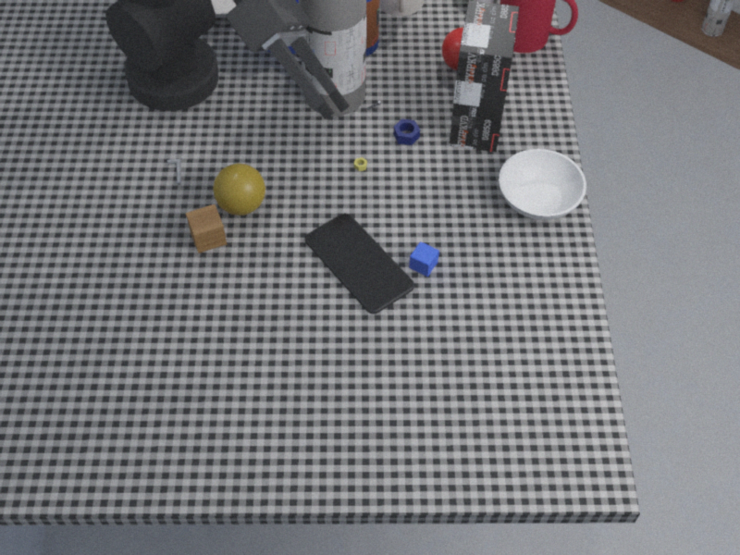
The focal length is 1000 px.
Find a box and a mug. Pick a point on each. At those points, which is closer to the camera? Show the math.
Box: at (483, 75), depth ≈ 126.2 cm
Mug: at (537, 23), depth ≈ 144.0 cm
Depths: 126.2 < 144.0
Closer: box
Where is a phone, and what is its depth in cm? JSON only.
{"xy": [359, 263], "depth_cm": 125.7}
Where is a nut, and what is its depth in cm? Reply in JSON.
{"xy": [406, 127], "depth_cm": 138.9}
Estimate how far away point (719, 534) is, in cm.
177.3
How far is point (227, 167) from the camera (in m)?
1.27
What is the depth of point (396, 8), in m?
1.52
